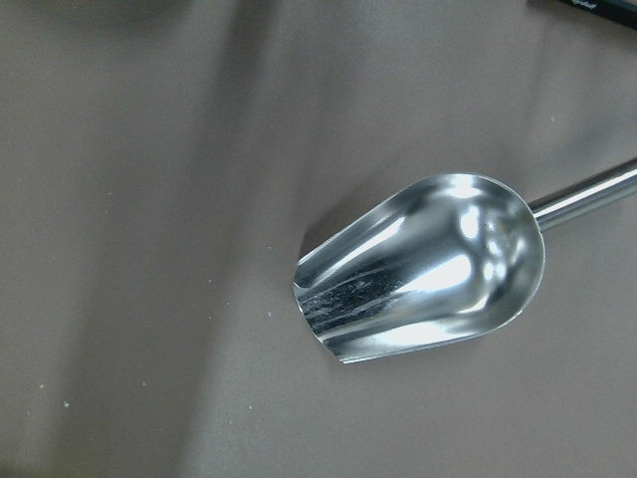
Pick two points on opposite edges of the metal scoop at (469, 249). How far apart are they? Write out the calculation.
Real size ≈ 9.6 cm
Edges: (453, 173), (488, 332)
Apparent size = √((488 - 453)² + (332 - 173)²) = 163 px
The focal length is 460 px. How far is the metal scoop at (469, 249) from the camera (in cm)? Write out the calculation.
Distance = focal length · real size / apparent size = 460 · 9.6 / 163 = 27.1 cm
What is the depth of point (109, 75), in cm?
28.5
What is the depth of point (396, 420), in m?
0.309
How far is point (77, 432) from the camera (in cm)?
29.8
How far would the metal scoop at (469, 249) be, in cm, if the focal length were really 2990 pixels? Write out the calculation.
Distance = focal length · real size / apparent size = 2990 · 9.6 / 163 = 176.1 cm
